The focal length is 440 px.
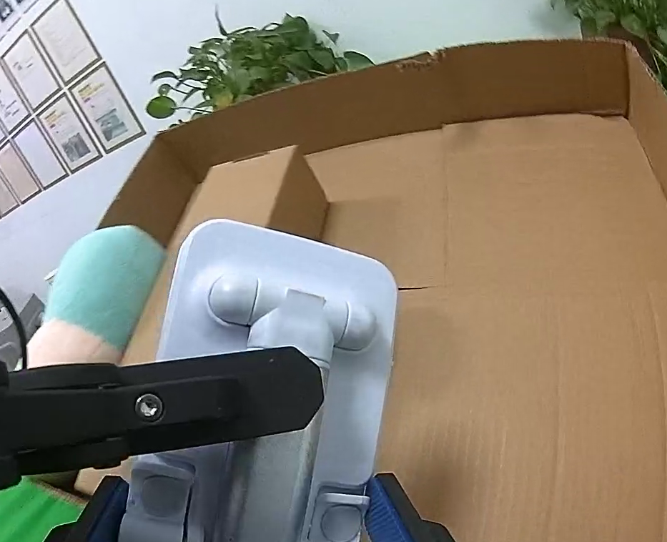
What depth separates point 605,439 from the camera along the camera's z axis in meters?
0.18

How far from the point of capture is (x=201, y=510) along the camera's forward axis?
91 millimetres

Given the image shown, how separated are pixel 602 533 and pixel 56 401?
22.5 cm

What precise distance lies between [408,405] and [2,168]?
2.44 m

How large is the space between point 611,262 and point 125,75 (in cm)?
156.4

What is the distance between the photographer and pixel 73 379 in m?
0.06

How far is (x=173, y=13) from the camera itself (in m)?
1.16

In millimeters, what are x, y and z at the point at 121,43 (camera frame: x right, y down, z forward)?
(-661, -830, 1254)

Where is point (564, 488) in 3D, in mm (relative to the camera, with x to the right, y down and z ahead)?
(119, 96, 177)

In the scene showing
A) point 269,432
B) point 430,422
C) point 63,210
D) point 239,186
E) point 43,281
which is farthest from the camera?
point 43,281

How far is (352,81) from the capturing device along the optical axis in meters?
0.36

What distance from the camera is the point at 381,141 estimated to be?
395 mm

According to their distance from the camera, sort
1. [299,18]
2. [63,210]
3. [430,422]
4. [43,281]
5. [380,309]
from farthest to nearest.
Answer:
[43,281], [63,210], [299,18], [430,422], [380,309]

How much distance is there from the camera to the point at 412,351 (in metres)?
0.26

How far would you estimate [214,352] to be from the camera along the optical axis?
0.358ft

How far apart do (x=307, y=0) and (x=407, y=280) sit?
1075 mm

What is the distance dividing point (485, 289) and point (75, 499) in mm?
277

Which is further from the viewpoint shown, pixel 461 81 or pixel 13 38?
pixel 13 38

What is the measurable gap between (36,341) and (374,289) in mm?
235

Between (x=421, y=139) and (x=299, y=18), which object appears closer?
(x=421, y=139)

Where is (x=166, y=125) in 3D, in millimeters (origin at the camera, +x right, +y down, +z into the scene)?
(-556, -538, 1427)

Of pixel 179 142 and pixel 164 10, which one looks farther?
pixel 164 10

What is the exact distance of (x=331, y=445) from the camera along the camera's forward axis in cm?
11.2
